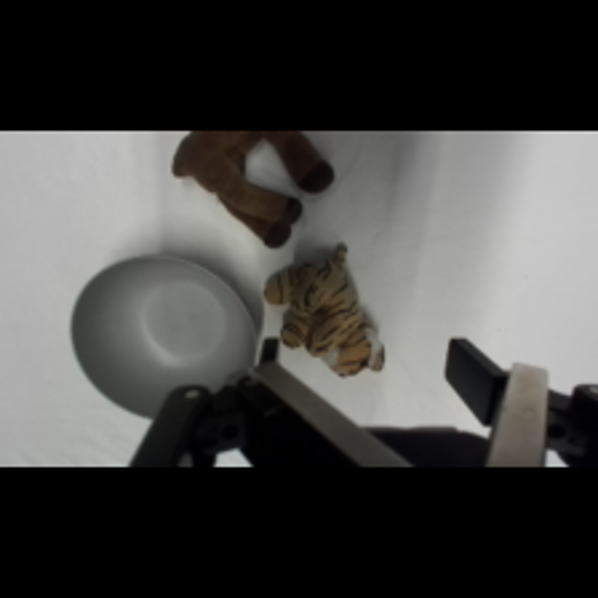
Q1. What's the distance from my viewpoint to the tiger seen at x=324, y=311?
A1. It's roughly 31.8 cm from the lens.

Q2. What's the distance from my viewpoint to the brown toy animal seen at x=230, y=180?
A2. It's roughly 28.4 cm from the lens.

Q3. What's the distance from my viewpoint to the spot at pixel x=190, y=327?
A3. It's roughly 36.9 cm from the lens.

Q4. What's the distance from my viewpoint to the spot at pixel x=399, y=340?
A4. It's roughly 37.7 cm from the lens.

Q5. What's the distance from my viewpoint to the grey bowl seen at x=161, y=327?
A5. It's roughly 36.8 cm from the lens.

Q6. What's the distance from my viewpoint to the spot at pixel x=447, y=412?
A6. It's roughly 40.7 cm from the lens.

